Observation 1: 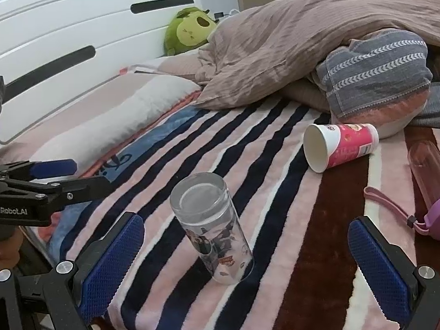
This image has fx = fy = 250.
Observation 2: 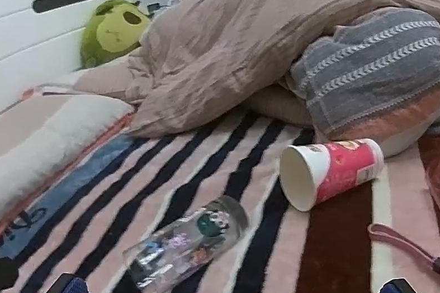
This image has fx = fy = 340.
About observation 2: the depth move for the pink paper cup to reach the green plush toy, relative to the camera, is farther
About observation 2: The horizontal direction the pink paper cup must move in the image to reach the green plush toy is left.
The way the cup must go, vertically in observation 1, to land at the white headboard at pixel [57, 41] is up.
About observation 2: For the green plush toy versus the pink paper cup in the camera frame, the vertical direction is up.
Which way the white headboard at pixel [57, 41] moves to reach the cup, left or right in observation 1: right.
